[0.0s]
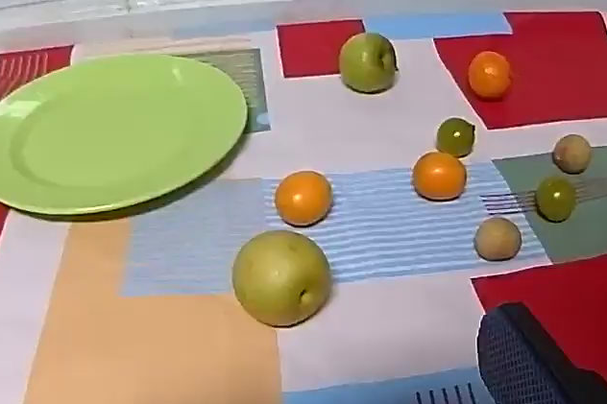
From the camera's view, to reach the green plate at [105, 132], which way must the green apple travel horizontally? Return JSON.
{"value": "left"}

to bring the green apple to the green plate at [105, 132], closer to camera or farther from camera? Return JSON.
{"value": "farther"}

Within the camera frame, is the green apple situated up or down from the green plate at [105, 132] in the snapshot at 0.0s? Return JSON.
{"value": "down"}

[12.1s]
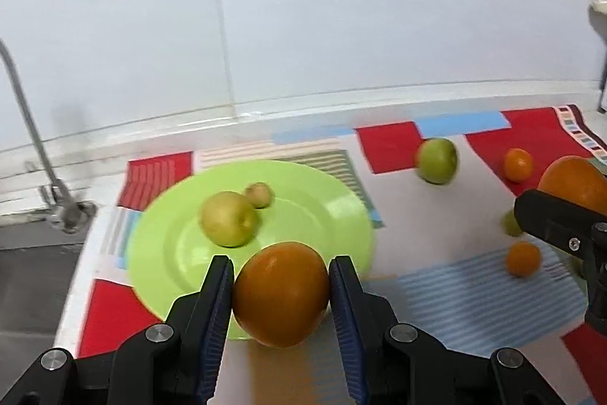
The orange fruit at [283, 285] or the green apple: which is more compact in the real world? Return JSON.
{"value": "orange fruit"}

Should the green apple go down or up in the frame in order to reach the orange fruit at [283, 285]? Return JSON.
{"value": "down"}

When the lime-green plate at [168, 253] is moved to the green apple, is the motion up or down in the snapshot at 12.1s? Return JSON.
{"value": "up"}

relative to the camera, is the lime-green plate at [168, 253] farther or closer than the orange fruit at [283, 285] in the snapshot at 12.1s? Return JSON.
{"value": "farther"}

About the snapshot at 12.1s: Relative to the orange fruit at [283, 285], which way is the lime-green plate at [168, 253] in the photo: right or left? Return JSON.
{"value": "left"}

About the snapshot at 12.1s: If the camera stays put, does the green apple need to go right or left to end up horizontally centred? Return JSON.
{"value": "left"}

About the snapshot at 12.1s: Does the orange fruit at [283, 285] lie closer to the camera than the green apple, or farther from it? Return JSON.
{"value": "closer"}

